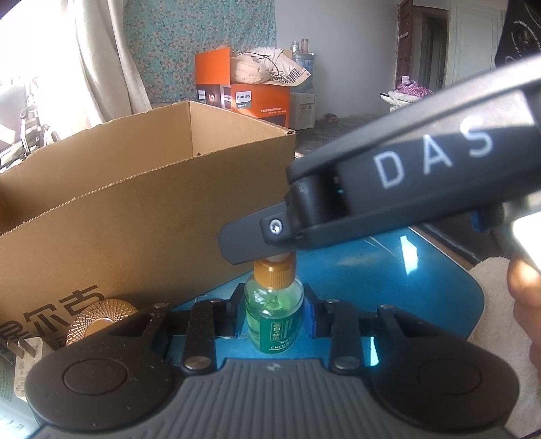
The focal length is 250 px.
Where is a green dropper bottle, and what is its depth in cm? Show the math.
Location: (273, 291)
Opposite edges: (246, 306), (302, 301)
Apparent size = √((302 - 246)² + (306 - 301)²) = 56 px
Actual size ≈ 2.8 cm
Distance from the camera = focal length · actual size / apparent size = 250 · 2.8 / 56 = 12.5 cm
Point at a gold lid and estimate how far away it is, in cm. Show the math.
Location: (275, 272)
Opposite edges: (254, 278), (295, 268)
Apparent size = √((295 - 254)² + (278 - 268)²) = 42 px
Actual size ≈ 2.0 cm
Distance from the camera = focal length · actual size / apparent size = 250 · 2.0 / 42 = 11.9 cm
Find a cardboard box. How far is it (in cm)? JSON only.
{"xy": [119, 209], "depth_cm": 11.9}
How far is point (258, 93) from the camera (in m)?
1.308
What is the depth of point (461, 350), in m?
0.054
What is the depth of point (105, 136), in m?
0.258
